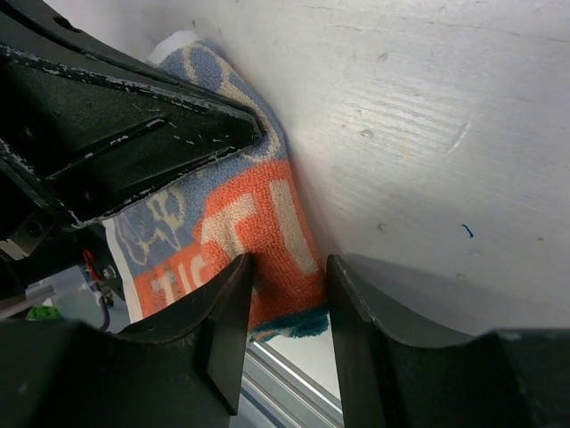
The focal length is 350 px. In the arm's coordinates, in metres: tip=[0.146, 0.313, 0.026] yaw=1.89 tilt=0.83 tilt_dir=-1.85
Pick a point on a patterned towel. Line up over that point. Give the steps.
Patterned towel: at (236, 207)
Where the gripper would land: (288, 261)
Error right in the picture ≈ -0.024 m
Error up in the picture ≈ 0.020 m
Picture right, in the arm's axes = (cos(yaw), sin(yaw)) = (cos(1.89), sin(1.89)) = (-0.314, 0.949)
Picture up, in the arm's axes = (-sin(yaw), cos(yaw)) = (-0.949, -0.314)
Move = error right * picture right + error up * picture up = -0.024 * (-0.314, 0.949) + 0.020 * (-0.949, -0.314) = (-0.011, -0.029) m
Goal = tip + move = (0.146, 0.313) + (-0.011, -0.029) = (0.135, 0.284) m
Distance to move = sqrt((-0.011)^2 + (-0.029)^2) = 0.031 m
Lined up before moving (within 0.02 m)? 0.031 >= 0.02, so no
